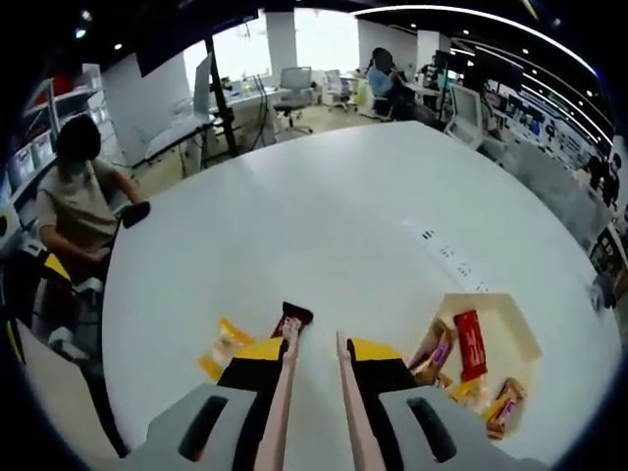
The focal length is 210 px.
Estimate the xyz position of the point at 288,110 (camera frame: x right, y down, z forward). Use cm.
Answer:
(-34.4, -156.1, 208.5)

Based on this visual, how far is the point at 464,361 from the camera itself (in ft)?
0.528

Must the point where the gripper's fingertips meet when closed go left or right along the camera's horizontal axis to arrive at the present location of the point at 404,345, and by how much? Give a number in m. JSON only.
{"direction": "right", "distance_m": 0.086}

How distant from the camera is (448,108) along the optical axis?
8.257 feet

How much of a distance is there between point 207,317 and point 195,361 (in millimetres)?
62

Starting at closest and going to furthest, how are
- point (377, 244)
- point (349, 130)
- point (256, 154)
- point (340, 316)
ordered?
point (340, 316), point (377, 244), point (256, 154), point (349, 130)

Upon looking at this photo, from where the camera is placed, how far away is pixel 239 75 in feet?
9.667

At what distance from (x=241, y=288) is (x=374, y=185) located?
309 millimetres

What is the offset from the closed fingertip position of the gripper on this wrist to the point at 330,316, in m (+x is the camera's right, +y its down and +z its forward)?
(0.003, 0.031, 0.102)

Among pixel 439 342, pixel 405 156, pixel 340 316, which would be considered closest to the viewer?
pixel 439 342

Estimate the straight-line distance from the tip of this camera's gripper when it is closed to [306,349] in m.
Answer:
0.101

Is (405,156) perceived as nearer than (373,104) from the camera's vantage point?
Yes

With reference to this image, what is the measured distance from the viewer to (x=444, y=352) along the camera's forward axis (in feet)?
0.536

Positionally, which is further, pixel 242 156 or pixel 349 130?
pixel 349 130

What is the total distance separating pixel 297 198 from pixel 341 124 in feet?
10.043

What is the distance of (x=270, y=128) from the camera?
6.717ft

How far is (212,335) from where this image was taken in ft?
0.699

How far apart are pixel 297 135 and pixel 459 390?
262.9 cm

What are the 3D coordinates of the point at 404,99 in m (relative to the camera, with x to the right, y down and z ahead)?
(0.871, -1.433, 1.589)

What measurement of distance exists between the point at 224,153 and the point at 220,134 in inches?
32.86

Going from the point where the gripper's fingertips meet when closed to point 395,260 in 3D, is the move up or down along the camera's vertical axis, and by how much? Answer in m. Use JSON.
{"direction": "up", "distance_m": 0.029}

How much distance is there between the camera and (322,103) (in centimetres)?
386.4

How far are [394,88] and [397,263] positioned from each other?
7.025ft

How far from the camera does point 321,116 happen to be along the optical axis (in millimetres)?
3232

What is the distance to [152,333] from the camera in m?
0.206

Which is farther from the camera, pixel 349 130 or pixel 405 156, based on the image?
pixel 349 130

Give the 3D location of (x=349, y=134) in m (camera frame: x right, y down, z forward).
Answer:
(0.102, -0.344, 0.598)
